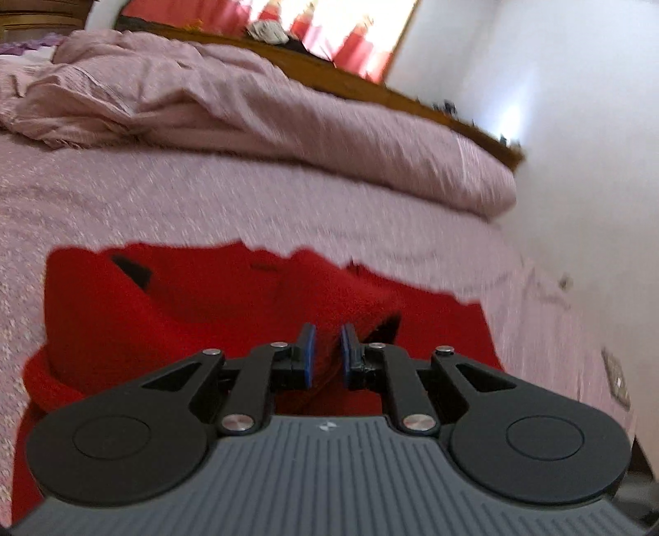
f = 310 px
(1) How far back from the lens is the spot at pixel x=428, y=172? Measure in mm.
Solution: Its depth is about 718 mm.
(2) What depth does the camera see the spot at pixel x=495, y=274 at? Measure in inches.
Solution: I'd estimate 21 in.
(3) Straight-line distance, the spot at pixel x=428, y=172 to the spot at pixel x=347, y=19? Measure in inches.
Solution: About 84 in.
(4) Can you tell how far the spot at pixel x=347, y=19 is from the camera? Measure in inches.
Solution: 77 in or so.
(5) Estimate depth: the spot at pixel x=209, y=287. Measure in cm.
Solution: 26 cm or so.
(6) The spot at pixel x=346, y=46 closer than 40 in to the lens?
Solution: no
